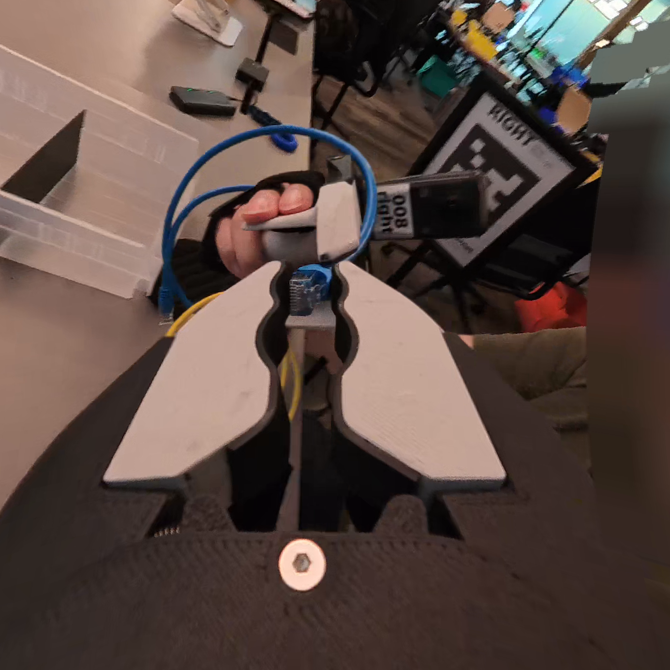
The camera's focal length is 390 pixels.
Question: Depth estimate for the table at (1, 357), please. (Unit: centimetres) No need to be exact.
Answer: About 33 cm.

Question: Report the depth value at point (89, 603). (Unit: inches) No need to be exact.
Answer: It's 2 in away.

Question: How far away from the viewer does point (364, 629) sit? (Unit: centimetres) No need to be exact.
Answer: 5 cm from the camera.

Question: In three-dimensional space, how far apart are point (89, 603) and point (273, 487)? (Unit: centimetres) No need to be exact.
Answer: roughly 38 cm

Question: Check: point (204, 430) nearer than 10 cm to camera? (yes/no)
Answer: yes

